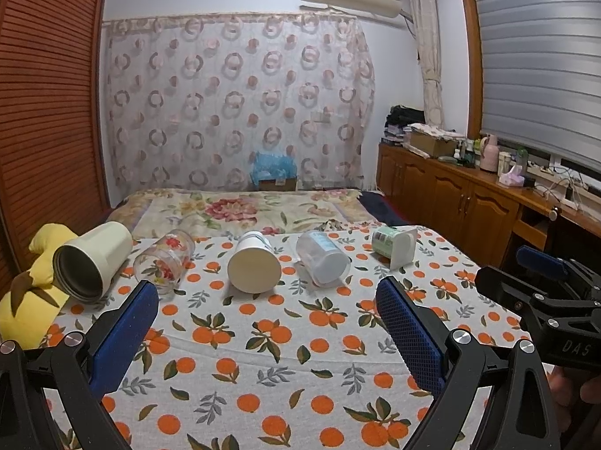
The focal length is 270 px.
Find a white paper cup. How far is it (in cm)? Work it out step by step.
Location: (254, 267)
Opposite edges: (228, 275), (273, 253)
Size in the image = √((273 - 228)² + (275 - 253)²) = 50 px
Physical size ≈ 6.7 cm
Depth = focal length · physical size / size in the image = 270 · 6.7 / 50 = 36.2 cm
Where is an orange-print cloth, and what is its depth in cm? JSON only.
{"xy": [286, 381], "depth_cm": 22.3}
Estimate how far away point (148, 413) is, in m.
0.174
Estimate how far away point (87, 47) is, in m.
0.918
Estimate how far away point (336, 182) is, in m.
2.333
